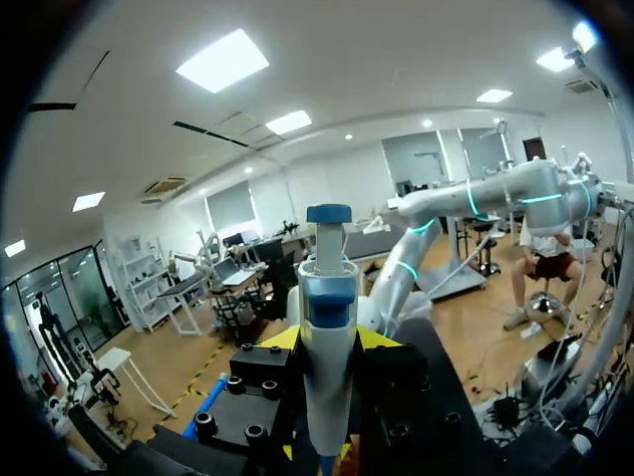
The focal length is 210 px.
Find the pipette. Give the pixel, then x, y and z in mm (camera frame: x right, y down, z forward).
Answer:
(326, 307), at (4, 27, 79)

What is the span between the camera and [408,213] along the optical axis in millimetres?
591

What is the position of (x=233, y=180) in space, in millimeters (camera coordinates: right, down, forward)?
(-2149, -1487, 5037)

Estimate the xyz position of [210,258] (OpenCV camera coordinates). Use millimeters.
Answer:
(-1618, 296, 2931)

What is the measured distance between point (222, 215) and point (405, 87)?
5591 millimetres

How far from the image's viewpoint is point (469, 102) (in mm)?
2633

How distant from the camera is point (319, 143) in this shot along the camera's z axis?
4200 millimetres

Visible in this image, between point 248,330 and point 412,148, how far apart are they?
5.411 meters

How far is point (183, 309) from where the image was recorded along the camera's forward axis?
394.7 centimetres

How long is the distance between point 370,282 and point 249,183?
4489 mm

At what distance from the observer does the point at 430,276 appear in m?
2.408

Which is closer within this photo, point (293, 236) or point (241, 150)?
point (241, 150)

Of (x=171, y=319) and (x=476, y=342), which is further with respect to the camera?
(x=171, y=319)

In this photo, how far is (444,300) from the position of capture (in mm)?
1943

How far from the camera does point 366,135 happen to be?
14.011 ft

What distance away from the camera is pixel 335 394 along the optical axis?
0.278ft

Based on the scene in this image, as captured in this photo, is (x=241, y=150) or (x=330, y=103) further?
(x=241, y=150)

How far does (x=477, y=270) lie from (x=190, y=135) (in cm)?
403.6
